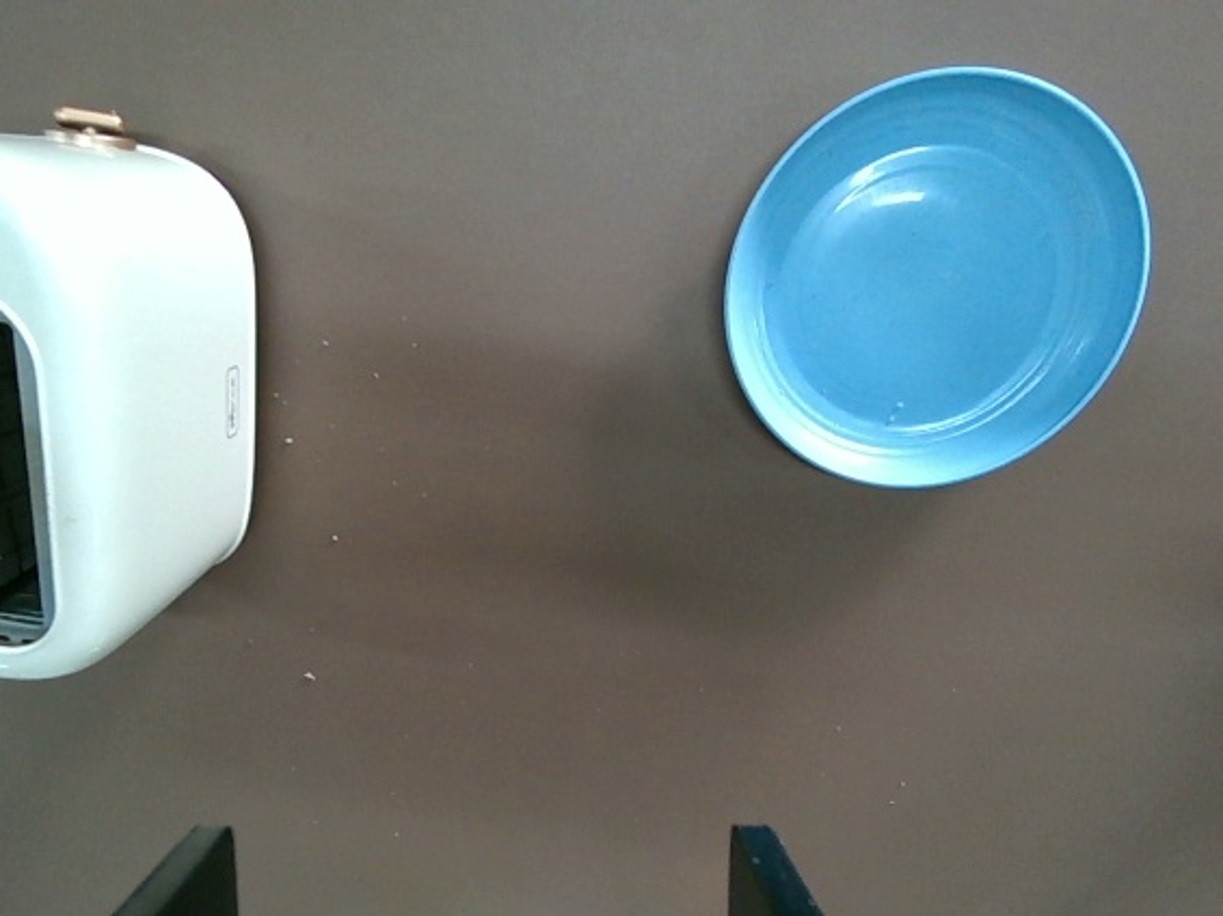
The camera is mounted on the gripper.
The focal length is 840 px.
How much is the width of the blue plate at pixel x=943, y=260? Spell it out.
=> One hundred ninety-six millimetres
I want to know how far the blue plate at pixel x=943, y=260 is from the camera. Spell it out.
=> Four hundred nineteen millimetres
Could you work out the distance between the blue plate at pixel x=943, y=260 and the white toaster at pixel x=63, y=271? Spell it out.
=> Three hundred ninety-six millimetres
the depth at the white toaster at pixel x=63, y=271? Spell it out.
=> Three hundred one millimetres
